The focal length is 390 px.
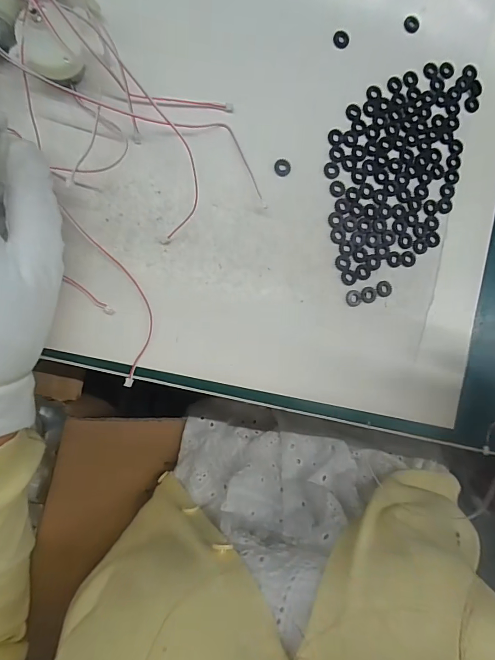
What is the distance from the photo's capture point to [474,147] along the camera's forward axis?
0.269 metres

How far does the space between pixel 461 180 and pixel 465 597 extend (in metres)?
0.251

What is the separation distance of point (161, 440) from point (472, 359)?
26.6cm

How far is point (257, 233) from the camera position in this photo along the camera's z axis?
24.6 cm

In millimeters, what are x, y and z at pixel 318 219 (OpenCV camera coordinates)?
(46, -73, 253)

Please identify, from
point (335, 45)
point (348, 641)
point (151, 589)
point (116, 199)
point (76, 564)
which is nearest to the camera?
point (348, 641)

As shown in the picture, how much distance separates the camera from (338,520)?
0.839ft

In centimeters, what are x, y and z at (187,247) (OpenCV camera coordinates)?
(-3.7, -5.1, 23.8)

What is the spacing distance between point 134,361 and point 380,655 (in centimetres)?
18.6

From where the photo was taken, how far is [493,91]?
10.74 inches

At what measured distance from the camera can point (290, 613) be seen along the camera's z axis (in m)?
0.191

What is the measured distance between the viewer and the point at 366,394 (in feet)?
0.846

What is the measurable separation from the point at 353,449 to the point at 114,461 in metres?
0.221

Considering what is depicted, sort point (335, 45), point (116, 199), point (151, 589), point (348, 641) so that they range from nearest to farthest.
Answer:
point (348, 641)
point (151, 589)
point (116, 199)
point (335, 45)

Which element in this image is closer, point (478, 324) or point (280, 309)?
point (280, 309)

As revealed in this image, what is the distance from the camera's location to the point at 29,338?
0.192 metres

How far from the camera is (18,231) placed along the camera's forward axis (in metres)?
0.186

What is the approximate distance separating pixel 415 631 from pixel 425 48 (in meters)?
0.344

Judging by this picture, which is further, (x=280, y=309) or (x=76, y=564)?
(x=76, y=564)

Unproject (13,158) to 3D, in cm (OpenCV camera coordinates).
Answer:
(-11.2, -8.2, 18.4)

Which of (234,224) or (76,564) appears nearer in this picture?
(234,224)

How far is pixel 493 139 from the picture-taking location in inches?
10.75
